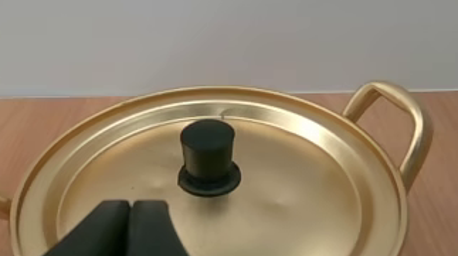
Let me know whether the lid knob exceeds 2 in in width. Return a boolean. false
